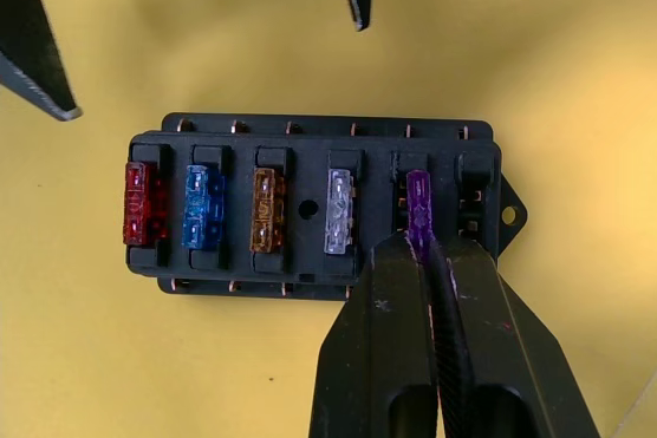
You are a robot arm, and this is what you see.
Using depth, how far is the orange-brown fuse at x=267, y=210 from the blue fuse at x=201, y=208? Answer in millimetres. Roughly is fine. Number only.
17
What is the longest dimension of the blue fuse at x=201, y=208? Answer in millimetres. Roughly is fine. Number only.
22
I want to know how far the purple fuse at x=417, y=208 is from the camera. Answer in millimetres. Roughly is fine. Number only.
106
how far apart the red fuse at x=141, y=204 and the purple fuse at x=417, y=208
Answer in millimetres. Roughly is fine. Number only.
71
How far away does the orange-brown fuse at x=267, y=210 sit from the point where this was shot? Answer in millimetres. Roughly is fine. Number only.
118
